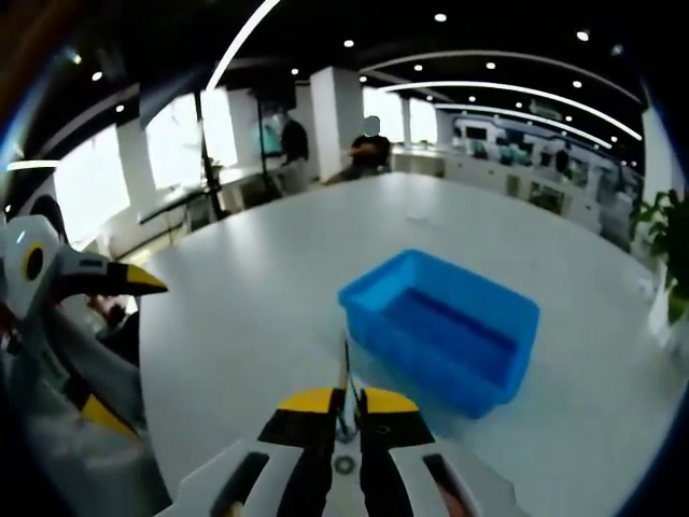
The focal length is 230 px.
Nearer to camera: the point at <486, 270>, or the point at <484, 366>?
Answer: The point at <484, 366>
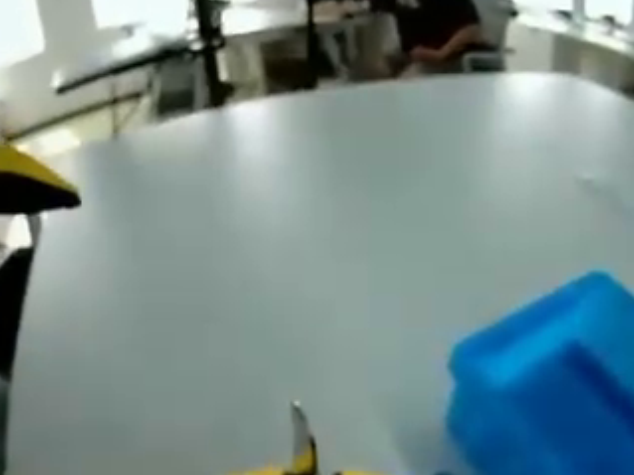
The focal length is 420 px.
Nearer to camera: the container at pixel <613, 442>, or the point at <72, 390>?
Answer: The container at pixel <613, 442>
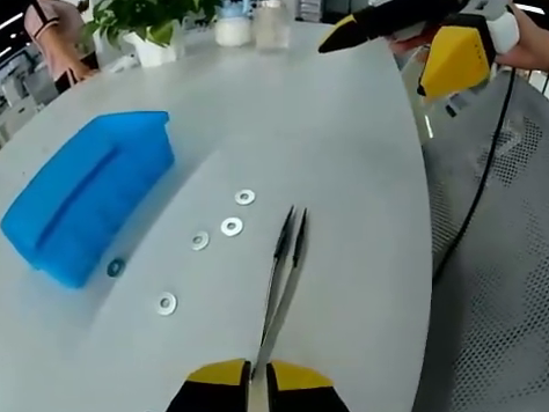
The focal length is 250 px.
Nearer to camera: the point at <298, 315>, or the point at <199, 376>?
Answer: The point at <199, 376>
